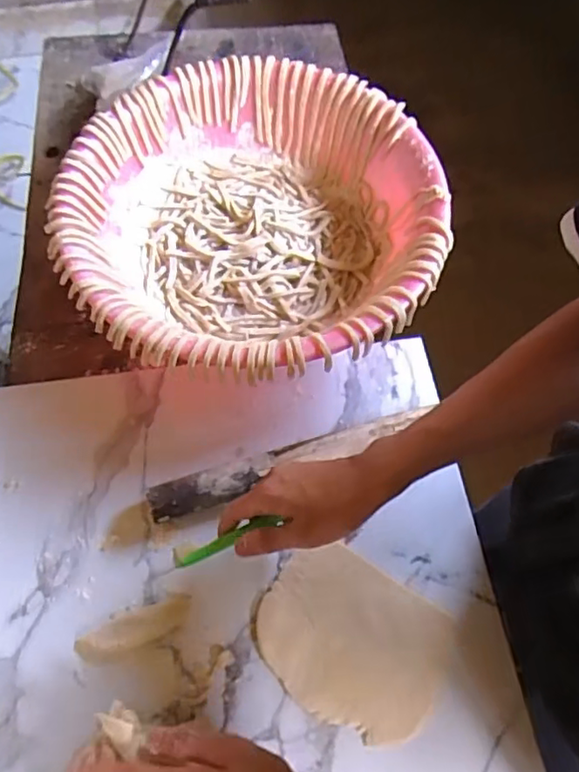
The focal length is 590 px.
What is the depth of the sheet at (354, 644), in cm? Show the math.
Endpoints: (259, 597), (432, 712)
Real size ≈ 18.2 cm
Size in the image = sqrt((432 - 259)^2 + (712 - 597)^2) = 208 px
Depth = focal length * real size / size in the image = 590 * 18.2 / 208 = 51.6 cm
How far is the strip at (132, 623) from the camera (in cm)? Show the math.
Endpoints: (75, 651), (190, 602)
Real size ≈ 11.0 cm
Size in the image = sqrt((190 - 75)^2 + (651 - 602)^2) = 125 px
Depth = focal length * real size / size in the image = 590 * 11.0 / 125 = 51.9 cm
